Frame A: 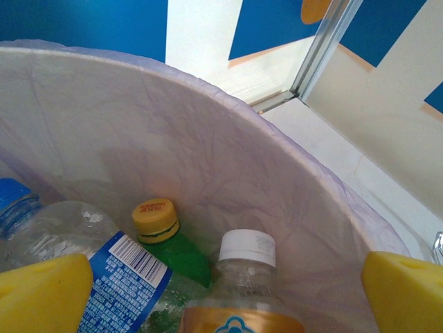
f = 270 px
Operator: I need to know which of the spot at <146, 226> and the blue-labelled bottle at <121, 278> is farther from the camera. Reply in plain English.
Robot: Between the spot at <146, 226> and the blue-labelled bottle at <121, 278>, the object deeper in the scene is the spot at <146, 226>.
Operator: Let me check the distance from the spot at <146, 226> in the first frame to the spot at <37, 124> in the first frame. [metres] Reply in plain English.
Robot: From the spot at <146, 226> in the first frame to the spot at <37, 124> in the first frame it is 0.090 m.
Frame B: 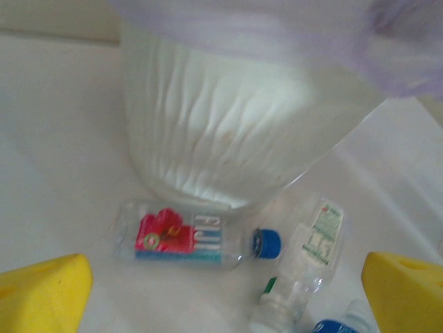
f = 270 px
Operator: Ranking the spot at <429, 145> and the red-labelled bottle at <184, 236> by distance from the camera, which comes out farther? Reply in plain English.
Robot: Of the two, the spot at <429, 145> and the red-labelled bottle at <184, 236>, the farther is the spot at <429, 145>.
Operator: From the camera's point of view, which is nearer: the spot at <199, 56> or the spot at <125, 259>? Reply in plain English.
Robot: Depth-wise, of the spot at <199, 56> and the spot at <125, 259>, the nearer is the spot at <199, 56>.
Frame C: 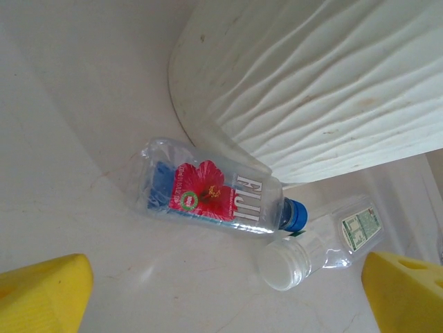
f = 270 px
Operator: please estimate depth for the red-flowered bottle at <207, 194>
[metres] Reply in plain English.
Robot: The range from the camera to the red-flowered bottle at <207, 194> is 0.192 m.
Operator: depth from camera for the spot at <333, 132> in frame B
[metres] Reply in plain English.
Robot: From the lens, the spot at <333, 132> in frame B is about 0.192 m away.
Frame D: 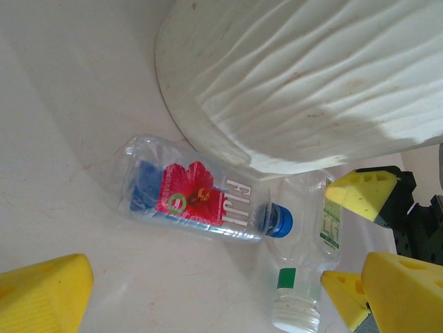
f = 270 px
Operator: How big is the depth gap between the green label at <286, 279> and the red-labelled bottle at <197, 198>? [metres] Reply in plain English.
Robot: Along the optical axis, the green label at <286, 279> is offset behind the red-labelled bottle at <197, 198> by 0.066 m.
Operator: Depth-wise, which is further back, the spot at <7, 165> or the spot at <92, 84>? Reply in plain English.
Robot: Of the spot at <7, 165> and the spot at <92, 84>, the one with the larger depth is the spot at <92, 84>.
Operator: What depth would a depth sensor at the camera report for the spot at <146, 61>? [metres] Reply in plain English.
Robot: The distance between the lens and the spot at <146, 61> is 0.249 m.
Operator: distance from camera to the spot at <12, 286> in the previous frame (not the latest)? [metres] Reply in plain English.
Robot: Along the camera's viewing axis, the spot at <12, 286> in the previous frame (not the latest) is 0.071 m out.
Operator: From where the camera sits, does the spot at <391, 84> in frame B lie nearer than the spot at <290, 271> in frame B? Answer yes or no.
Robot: yes
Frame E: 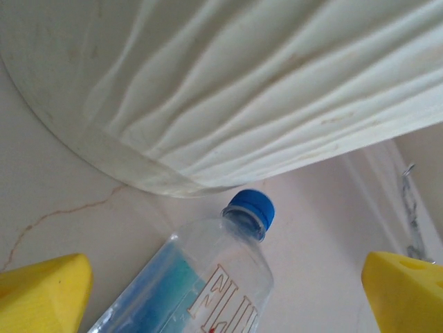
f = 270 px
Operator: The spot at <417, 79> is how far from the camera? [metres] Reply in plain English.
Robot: In this image, the depth of the spot at <417, 79> is roughly 0.067 m.
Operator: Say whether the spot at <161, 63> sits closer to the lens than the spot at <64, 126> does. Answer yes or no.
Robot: yes
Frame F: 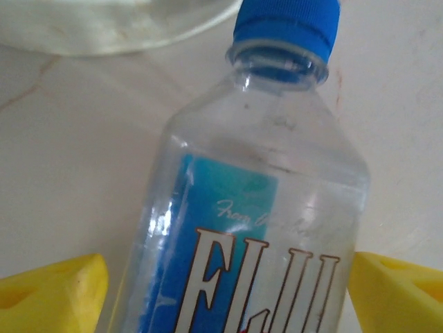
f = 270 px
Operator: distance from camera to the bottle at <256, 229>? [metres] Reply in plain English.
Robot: Along the camera's viewing axis, the bottle at <256, 229> is 0.070 m out.
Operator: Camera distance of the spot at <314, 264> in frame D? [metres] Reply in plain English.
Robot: Looking through the camera, the spot at <314, 264> in frame D is about 0.252 m away.
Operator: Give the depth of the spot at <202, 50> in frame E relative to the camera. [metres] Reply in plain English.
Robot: The spot at <202, 50> in frame E appears at a camera distance of 0.070 m.
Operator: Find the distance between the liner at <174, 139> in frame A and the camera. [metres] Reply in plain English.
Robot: Judging by eye, the liner at <174, 139> in frame A is 0.150 m from the camera.
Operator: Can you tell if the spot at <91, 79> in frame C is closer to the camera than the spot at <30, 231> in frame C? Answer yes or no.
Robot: no
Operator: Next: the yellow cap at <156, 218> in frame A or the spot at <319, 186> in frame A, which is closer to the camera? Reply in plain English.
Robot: Of the yellow cap at <156, 218> in frame A and the spot at <319, 186> in frame A, the camera is closer to the spot at <319, 186> in frame A.
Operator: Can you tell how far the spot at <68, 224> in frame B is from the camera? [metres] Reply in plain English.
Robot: The camera sees the spot at <68, 224> in frame B at a depth of 0.269 m.
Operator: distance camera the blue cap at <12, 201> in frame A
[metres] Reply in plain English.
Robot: The blue cap at <12, 201> in frame A is at a depth of 0.149 m.
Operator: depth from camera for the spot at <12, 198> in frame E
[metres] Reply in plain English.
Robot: The camera sees the spot at <12, 198> in frame E at a depth of 0.124 m.
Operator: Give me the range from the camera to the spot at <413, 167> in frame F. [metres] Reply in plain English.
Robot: The spot at <413, 167> in frame F is at a depth of 0.115 m.
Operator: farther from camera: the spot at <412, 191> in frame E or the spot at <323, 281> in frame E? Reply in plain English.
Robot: Ranking the spot at <412, 191> in frame E and the spot at <323, 281> in frame E by depth, the farther comes out as the spot at <412, 191> in frame E.
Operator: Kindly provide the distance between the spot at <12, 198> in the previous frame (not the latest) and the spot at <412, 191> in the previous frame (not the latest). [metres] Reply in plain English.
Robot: The 3D distance between the spot at <12, 198> in the previous frame (not the latest) and the spot at <412, 191> in the previous frame (not the latest) comes to 0.671 m.
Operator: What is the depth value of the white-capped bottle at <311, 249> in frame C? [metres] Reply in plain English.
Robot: Seen from the camera, the white-capped bottle at <311, 249> in frame C lies at a depth of 0.248 m.
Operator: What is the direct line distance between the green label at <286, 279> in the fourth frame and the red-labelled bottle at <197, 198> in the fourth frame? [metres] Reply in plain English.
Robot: The Euclidean distance from the green label at <286, 279> in the fourth frame to the red-labelled bottle at <197, 198> in the fourth frame measures 0.130 m.
